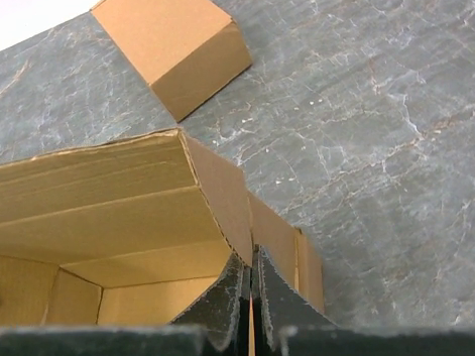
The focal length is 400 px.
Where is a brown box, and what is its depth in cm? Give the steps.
Location: (183, 42)
Opposite edges: (133, 66), (212, 4)
Apparent size = sqrt((212 - 133)^2 + (66 - 4)^2) = 100 px
Real size ≈ 9.0 cm
Depth = focal length * real size / apparent size = 400 * 9.0 / 100 = 36.0 cm
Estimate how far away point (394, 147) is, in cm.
28.4
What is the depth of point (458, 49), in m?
0.302
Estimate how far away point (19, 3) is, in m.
0.547
